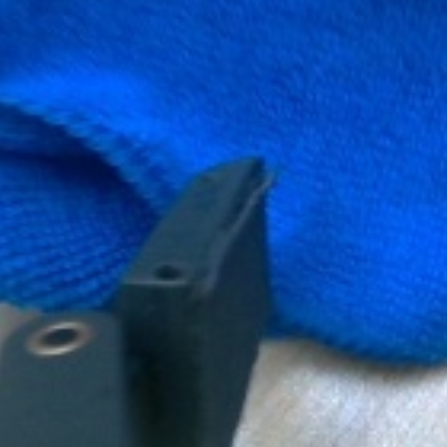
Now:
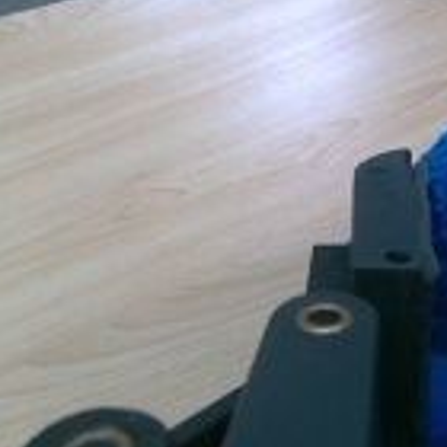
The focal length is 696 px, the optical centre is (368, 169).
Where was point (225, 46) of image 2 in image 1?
out of view
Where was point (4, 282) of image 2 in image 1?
out of view
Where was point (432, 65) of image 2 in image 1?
out of view
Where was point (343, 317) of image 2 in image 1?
on the gripper
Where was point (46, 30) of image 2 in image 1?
out of view
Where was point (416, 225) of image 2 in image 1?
on the gripper
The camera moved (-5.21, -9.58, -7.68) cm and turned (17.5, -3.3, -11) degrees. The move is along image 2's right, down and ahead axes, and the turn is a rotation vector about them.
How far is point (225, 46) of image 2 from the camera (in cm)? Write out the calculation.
Match in image 1: out of view, so can't triangulate
Depth by eye: about 40.6 cm
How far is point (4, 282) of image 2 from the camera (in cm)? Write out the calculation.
Match in image 1: out of view, so can't triangulate
Depth by eye: about 27.6 cm
